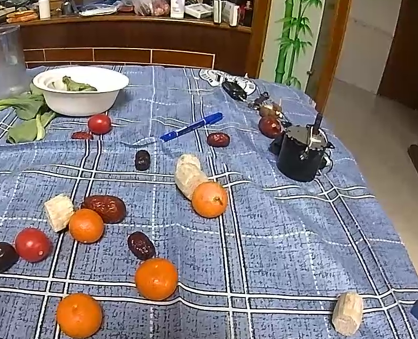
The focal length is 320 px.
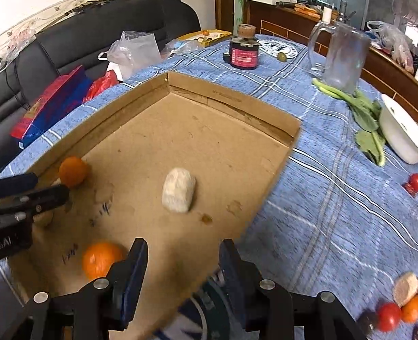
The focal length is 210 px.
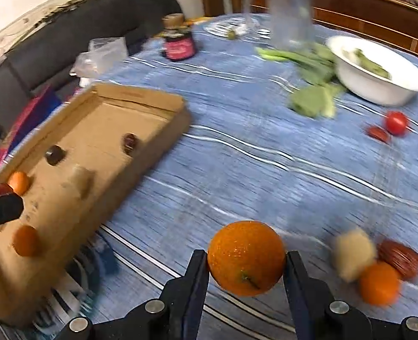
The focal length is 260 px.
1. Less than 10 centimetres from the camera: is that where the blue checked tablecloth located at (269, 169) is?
No
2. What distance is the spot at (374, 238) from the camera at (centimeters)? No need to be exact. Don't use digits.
Eighteen centimetres
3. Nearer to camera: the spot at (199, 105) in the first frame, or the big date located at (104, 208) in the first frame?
The big date located at (104, 208) in the first frame
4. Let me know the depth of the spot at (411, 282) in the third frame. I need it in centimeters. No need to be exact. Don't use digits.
Fourteen centimetres
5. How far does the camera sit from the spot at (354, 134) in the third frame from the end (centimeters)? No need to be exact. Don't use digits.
Two hundred sixty-seven centimetres
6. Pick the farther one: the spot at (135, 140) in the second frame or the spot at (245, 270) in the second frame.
The spot at (135, 140) in the second frame
